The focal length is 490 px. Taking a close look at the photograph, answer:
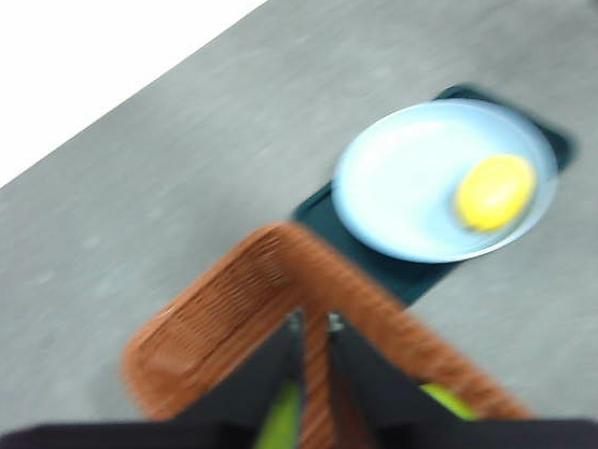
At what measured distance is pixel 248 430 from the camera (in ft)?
0.249

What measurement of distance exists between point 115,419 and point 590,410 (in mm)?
402

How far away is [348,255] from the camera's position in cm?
48.8

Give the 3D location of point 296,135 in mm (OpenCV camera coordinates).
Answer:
(-3, -111, 609)

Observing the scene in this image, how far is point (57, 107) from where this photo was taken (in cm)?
66.7

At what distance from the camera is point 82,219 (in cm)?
62.5

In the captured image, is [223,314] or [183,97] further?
[183,97]

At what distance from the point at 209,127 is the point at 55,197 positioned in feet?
0.731

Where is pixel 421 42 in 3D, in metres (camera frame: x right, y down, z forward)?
(0.162, -0.240, 0.643)

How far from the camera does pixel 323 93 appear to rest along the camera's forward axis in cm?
63.9

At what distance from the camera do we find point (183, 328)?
444 millimetres

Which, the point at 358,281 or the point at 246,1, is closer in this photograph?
the point at 358,281

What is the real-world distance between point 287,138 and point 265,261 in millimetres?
203

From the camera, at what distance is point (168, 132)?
0.676 m

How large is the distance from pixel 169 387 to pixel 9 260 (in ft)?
1.087

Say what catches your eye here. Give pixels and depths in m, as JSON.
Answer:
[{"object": "plate", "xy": [392, 183], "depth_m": 0.522}, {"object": "basket", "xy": [221, 314], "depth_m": 0.460}]

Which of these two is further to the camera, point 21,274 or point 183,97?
point 183,97

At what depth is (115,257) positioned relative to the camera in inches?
22.62
